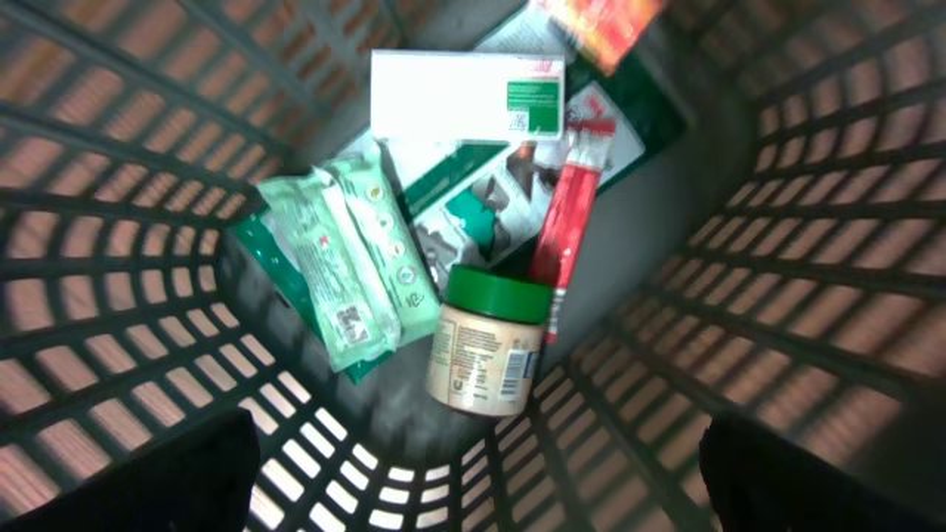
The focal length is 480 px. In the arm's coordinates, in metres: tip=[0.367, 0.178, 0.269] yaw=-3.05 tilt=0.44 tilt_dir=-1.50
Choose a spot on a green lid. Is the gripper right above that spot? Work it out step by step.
Green lid: pixel (504, 297)
Going straight down, the gripper lands at: (470, 319)
Offset right in the image ≈ 0.020 m
Offset up in the image ≈ 0.013 m
Image right, in the arm's axes = (cos(yaw), sin(yaw)) = (cos(-3.05), sin(-3.05)) = (-0.996, -0.091)
Image up, in the arm's axes = (-sin(yaw), cos(yaw)) = (0.091, -0.996)
Move = offset right × image right + offset up × image up = 0.020 × (-0.996, -0.091) + 0.013 × (0.091, -0.996) = (-0.019, -0.015) m
Goal = tip + move = (0.367, 0.178) + (-0.019, -0.015) = (0.348, 0.163) m
Length of the move = √((-0.019)² + (-0.015)²) = 0.024 m
Lined up (within 0.02 m)? 0.024 ≥ 0.02, so no
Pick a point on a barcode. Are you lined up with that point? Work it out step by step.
Barcode: pixel (518, 361)
Going straight down, the gripper lands at: (470, 319)
Offset right in the image ≈ 0.029 m
Offset up in the image ≈ -0.025 m
Image right, in the arm's axes = (cos(yaw), sin(yaw)) = (cos(-3.05), sin(-3.05)) = (-0.996, -0.091)
Image up, in the arm's axes = (-sin(yaw), cos(yaw)) = (0.091, -0.996)
Move = offset right × image right + offset up × image up = 0.029 × (-0.996, -0.091) + (-0.025) × (0.091, -0.996) = (-0.031, 0.022) m
Goal = tip + move = (0.367, 0.178) + (-0.031, 0.022) = (0.336, 0.200) m
Length of the move = √((-0.031)² + 0.022²) = 0.038 m
Lined up (within 0.02 m)? 0.038 ≥ 0.02, so no
